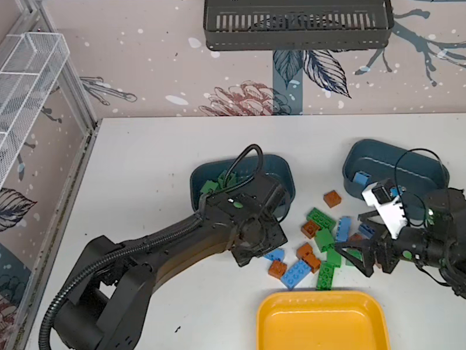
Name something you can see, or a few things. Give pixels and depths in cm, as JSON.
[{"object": "yellow plastic tray", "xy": [305, 337], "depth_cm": 84.5}, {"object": "black hanging wire basket", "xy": [267, 18], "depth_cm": 110.0}]
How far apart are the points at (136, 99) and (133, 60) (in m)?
0.146
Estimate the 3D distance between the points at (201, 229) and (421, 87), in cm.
89.0
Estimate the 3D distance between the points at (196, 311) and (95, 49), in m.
0.713
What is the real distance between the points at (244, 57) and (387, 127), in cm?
45.7
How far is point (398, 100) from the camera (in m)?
1.257
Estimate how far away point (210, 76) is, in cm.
118.1
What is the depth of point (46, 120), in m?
1.097
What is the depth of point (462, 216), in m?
0.607
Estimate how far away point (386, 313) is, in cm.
88.2
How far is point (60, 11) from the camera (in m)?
1.031
